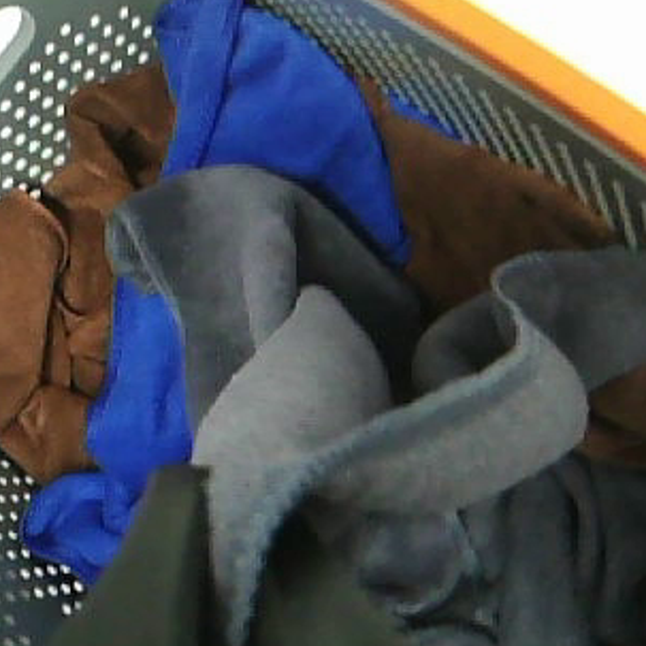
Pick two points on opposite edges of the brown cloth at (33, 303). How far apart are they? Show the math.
Actual size ≈ 17.0 cm
Opposite edges: (0, 447), (85, 88)
Size in pixels = √((85 − 0)² + (447 − 88)²) = 369 px
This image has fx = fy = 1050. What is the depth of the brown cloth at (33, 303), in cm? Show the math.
Depth = focal length × actual size / size in pixels = 1050 × 17.0 / 369 = 48.4 cm
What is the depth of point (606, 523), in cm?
35.5
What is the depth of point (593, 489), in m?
0.363
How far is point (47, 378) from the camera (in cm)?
48.0
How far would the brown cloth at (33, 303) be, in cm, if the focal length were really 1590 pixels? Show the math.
Depth = focal length × actual size / size in pixels = 1590 × 17.0 / 369 = 73.3 cm
